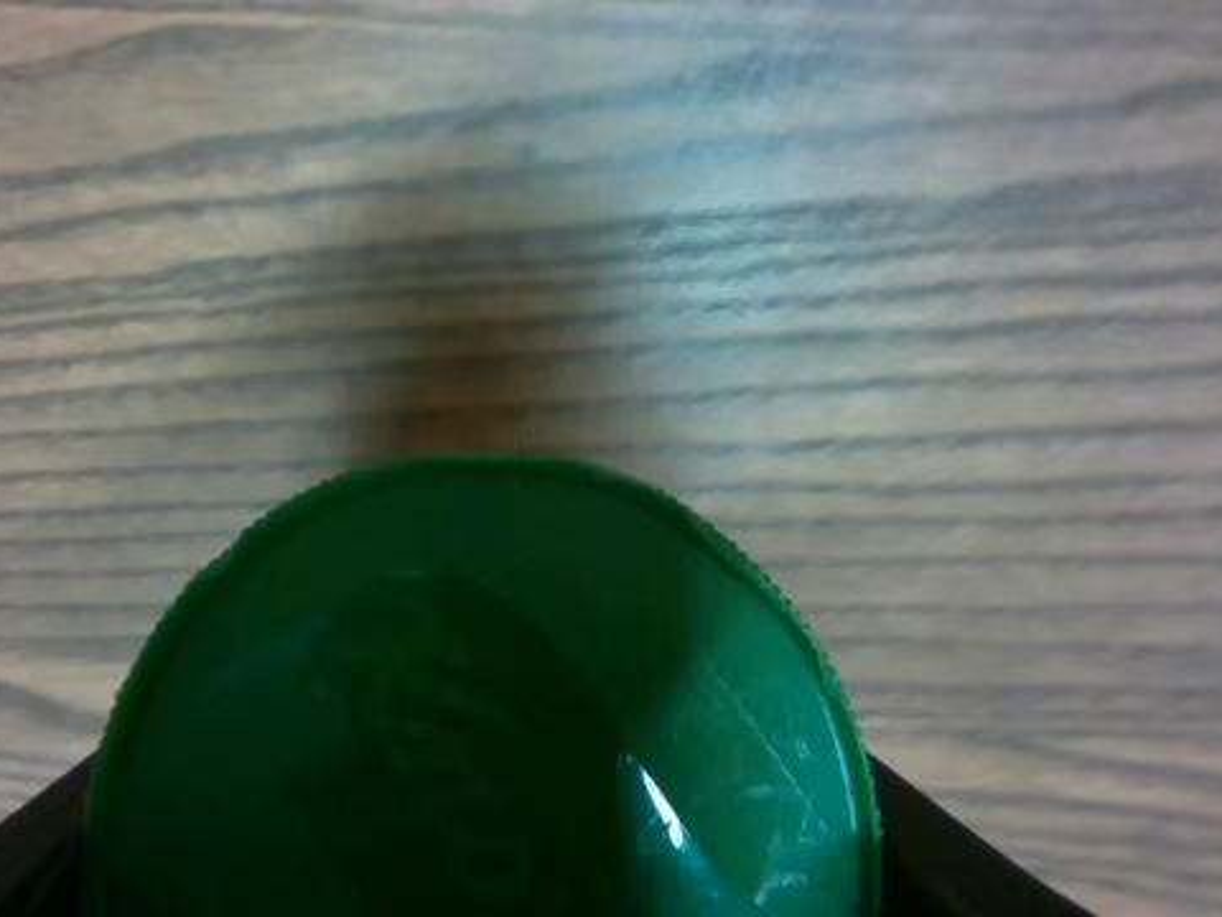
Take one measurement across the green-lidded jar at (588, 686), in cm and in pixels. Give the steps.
Actual size ≈ 5.8 cm
Opposite edges: (126, 686), (838, 686)
Size in the image = 838 - 126 = 712 px
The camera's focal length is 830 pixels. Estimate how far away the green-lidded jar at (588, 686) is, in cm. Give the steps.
Depth = focal length × actual size / size in the image = 830 × 5.8 / 712 = 6.8 cm
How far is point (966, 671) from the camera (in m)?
0.156
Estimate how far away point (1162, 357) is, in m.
0.143
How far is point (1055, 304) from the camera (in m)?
0.142
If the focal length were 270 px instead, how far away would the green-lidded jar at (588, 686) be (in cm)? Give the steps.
Depth = focal length × actual size / size in the image = 270 × 5.8 / 712 = 2.2 cm
